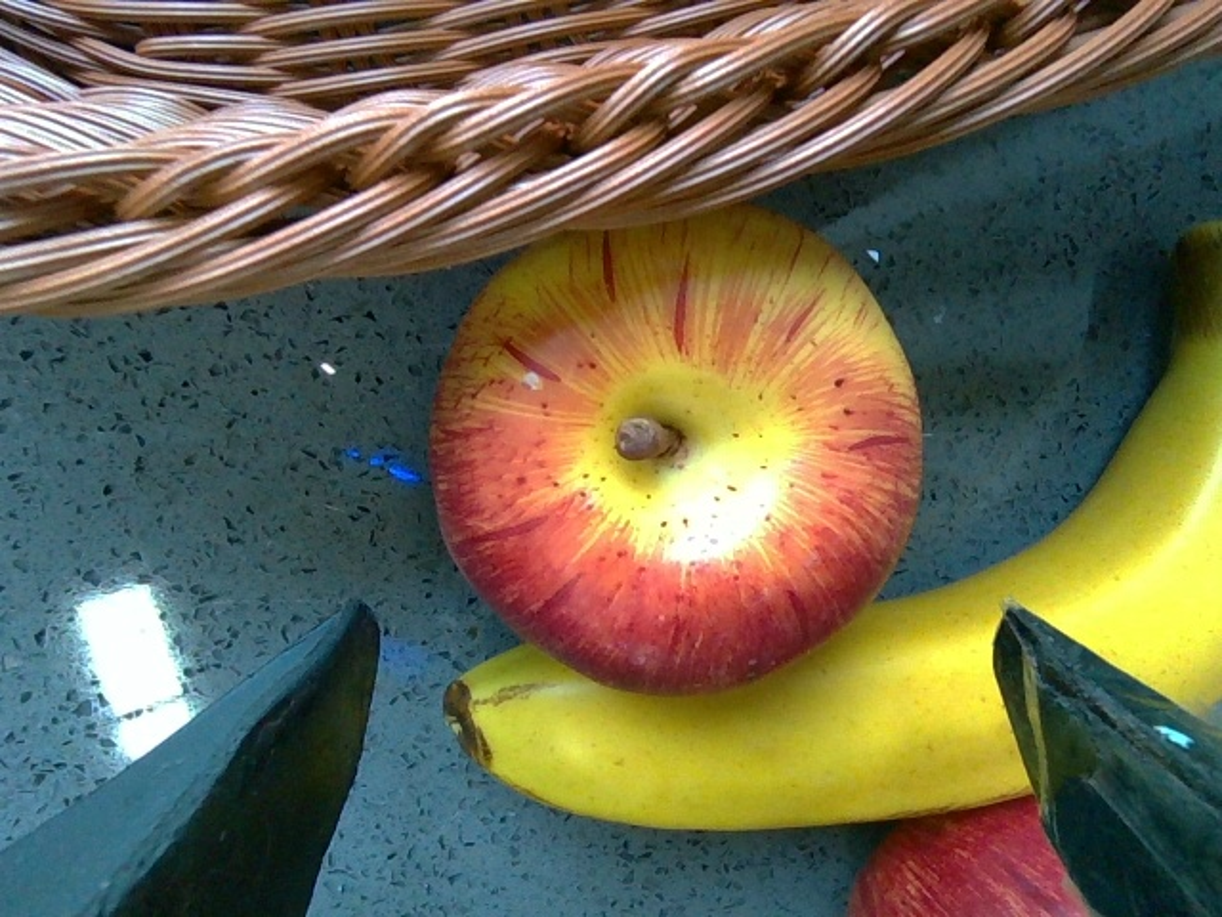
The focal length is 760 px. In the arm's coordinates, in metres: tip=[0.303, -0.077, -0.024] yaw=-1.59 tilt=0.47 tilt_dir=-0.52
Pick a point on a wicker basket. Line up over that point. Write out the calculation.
Wicker basket: pixel (205, 151)
Going straight down, the gripper lands at: (677, 629)
Gap right in the image ≈ -0.054 m
Gap up in the image ≈ 0.054 m
Image right, in the arm's axes = (cos(yaw), sin(yaw)) = (cos(-1.59), sin(-1.59)) = (-0.019, -1.000)
Image up, in the arm's axes = (-sin(yaw), cos(yaw)) = (1.000, -0.019)
Move = gap right × image right + gap up × image up = -0.054 × (-0.019, -1.000) + 0.054 × (1.000, -0.019) = (0.055, 0.053) m
Target = tip + move = (0.303, -0.077) + (0.055, 0.053) = (0.358, -0.024) m
Length of the move = √(0.055² + 0.053²) = 0.076 m
Already lined up (within 0.02 m)? 0.076 ≥ 0.02, so no
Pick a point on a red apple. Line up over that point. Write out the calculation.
Red apple: pixel (986, 860)
Going straight down, the gripper lands at: (677, 629)
Gap right in the image ≈ 0.067 m
Gap up in the image ≈ -0.053 m
Image right, in the arm's axes = (cos(yaw), sin(yaw)) = (cos(-1.59), sin(-1.59)) = (-0.019, -1.000)
Image up, in the arm's axes = (-sin(yaw), cos(yaw)) = (1.000, -0.019)
Move = gap right × image right + gap up × image up = 0.067 × (-0.019, -1.000) + (-0.053) × (1.000, -0.019) = (-0.054, -0.066) m
Target = tip + move = (0.303, -0.077) + (-0.054, -0.066) = (0.249, -0.143) m
Length of the move = √((-0.054)² + (-0.066)²) = 0.085 m
Already lined up (within 0.02 m)? 0.085 ≥ 0.02, so no
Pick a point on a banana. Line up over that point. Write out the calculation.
Banana: pixel (884, 725)
Going straight down, the gripper lands at: (677, 629)
Gap right in the image ≈ 0.048 m
Gap up in the image ≈ -0.027 m
Image right, in the arm's axes = (cos(yaw), sin(yaw)) = (cos(-1.59), sin(-1.59)) = (-0.019, -1.000)
Image up, in the arm's axes = (-sin(yaw), cos(yaw)) = (1.000, -0.019)
Move = gap right × image right + gap up × image up = 0.048 × (-0.019, -1.000) + (-0.027) × (1.000, -0.019) = (-0.028, -0.047) m
Target = tip + move = (0.303, -0.077) + (-0.028, -0.047) = (0.275, -0.124) m
Length of the move = √((-0.028)² + (-0.047)²) = 0.055 m
Already lined up (within 0.02 m)? 0.055 ≥ 0.02, so no
